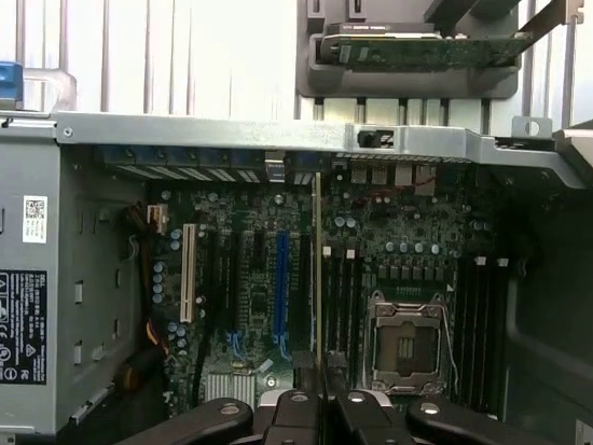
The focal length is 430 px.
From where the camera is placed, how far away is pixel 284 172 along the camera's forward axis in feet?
0.98

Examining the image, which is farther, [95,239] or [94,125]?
[95,239]

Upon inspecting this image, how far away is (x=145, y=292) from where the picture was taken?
0.37 meters

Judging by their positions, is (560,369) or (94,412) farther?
(560,369)

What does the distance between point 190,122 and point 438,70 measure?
0.814ft

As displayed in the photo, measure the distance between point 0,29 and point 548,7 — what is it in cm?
45.8

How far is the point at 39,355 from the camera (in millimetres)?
233

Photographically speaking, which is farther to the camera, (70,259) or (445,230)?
(445,230)

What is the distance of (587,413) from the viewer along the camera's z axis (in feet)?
0.91

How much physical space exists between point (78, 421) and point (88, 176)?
151 millimetres

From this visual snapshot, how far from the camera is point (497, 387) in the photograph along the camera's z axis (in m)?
0.38

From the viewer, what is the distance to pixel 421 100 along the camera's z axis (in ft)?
1.33

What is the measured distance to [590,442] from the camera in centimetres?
27.2

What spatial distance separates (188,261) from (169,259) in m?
0.02

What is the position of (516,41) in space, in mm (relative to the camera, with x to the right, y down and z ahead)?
(167, -137, 322)

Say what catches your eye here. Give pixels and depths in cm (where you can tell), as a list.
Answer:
- empty processor socket (408, 344): 38.1 cm
- ram (317, 265)

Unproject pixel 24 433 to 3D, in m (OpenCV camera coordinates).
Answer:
(-0.153, 0.119, 0.232)

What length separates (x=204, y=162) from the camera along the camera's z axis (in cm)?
27.1
